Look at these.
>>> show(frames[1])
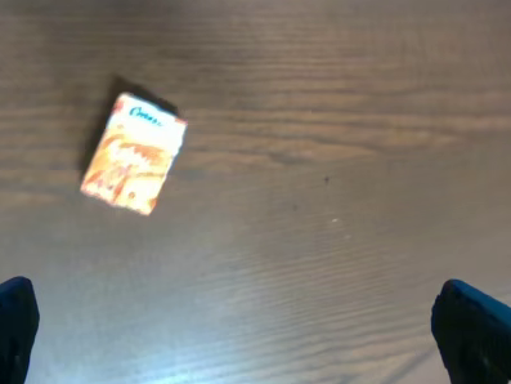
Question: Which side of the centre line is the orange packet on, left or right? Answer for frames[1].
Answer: left

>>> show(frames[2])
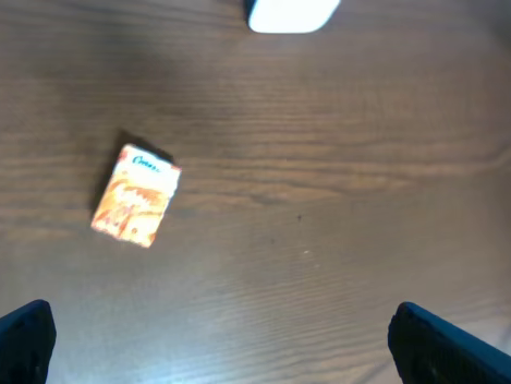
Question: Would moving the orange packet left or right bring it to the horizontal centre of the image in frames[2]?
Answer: right

